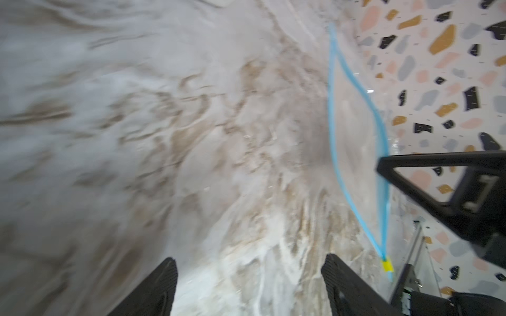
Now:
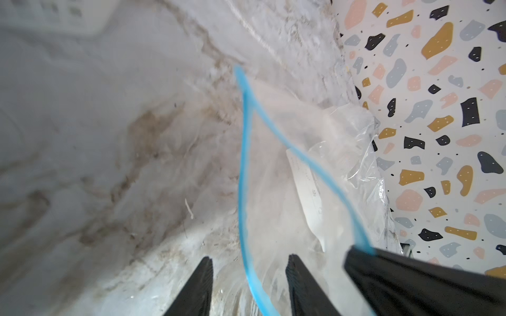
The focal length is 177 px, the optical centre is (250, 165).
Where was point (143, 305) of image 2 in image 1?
[255, 182]
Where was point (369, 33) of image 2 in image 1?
[382, 35]
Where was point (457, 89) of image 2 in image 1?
[460, 79]
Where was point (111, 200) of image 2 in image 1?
[235, 111]
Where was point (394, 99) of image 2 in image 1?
[404, 91]
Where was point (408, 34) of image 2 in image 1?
[416, 35]
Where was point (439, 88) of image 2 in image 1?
[444, 80]
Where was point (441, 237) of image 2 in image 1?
hidden
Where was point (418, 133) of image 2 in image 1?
[426, 119]
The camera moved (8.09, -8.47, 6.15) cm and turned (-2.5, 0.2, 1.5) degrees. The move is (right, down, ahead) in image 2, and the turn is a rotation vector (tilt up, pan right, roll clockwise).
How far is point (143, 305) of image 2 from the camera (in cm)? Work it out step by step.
In image 1: (255, 182)
Lens distortion: small, but non-square pixels can throw off triangulation
Estimated depth ≈ 12.6 cm
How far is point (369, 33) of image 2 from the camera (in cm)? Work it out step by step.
In image 1: (382, 35)
Lens distortion: small, but non-square pixels can throw off triangulation
Estimated depth ≈ 47.2 cm
